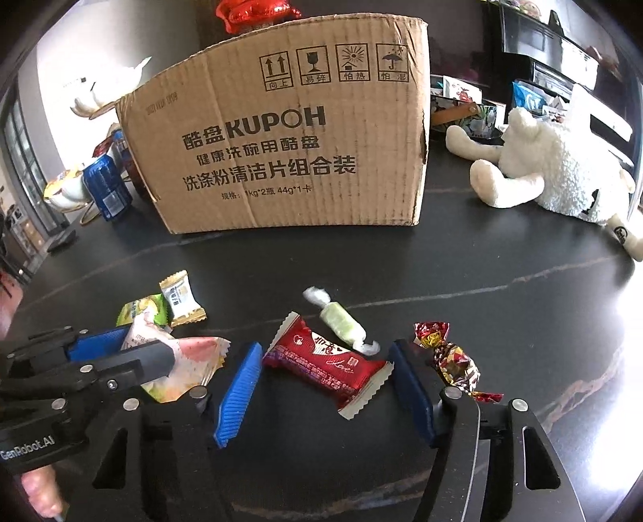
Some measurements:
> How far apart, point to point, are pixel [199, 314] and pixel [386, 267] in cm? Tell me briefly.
The estimated distance from pixel [386, 267] to pixel [199, 314] is 12.9 cm.
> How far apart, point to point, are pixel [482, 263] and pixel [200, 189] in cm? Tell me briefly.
The estimated distance from pixel [200, 189] to pixel [482, 263] is 22.0 cm.
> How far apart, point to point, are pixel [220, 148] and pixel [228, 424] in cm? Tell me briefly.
The estimated distance from pixel [228, 424] to pixel [220, 148] is 15.8 cm.
